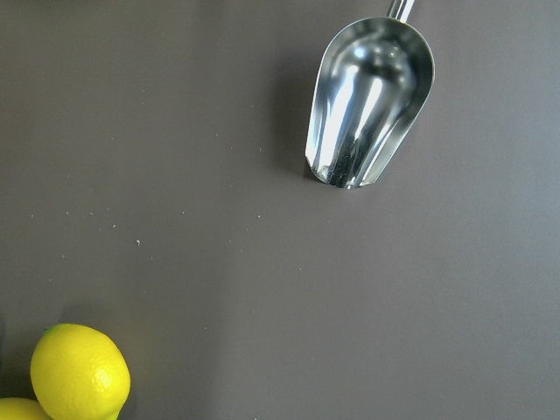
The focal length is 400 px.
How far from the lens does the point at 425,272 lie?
0.372 m

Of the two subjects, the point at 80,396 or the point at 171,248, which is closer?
the point at 80,396

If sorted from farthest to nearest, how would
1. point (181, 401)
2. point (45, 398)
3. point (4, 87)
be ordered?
point (4, 87), point (181, 401), point (45, 398)

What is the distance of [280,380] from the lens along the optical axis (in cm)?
36.3

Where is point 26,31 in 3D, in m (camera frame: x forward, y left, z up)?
(0.392, 0.248, 0.173)

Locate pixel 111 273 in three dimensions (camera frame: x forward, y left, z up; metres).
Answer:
(0.371, 0.155, -0.059)

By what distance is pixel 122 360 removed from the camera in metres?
0.339

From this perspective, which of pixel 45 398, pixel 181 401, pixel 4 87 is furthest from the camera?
pixel 4 87

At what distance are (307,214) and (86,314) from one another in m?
0.221

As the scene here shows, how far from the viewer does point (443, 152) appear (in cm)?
38.2

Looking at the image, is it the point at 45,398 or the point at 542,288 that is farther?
the point at 542,288

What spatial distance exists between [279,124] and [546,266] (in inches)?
11.04

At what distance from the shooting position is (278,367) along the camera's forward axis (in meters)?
0.364

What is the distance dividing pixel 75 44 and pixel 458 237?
408mm

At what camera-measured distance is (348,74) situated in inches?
14.49

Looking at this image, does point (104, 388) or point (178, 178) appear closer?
point (104, 388)

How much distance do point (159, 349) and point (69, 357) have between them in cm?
7.6

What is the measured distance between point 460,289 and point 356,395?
135 mm

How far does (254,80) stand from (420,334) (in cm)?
28.2

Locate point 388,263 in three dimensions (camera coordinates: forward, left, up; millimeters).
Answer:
(372, -98, -51)

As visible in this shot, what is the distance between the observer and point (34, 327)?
0.366 metres

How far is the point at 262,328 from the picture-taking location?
367 millimetres

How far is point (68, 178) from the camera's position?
378mm
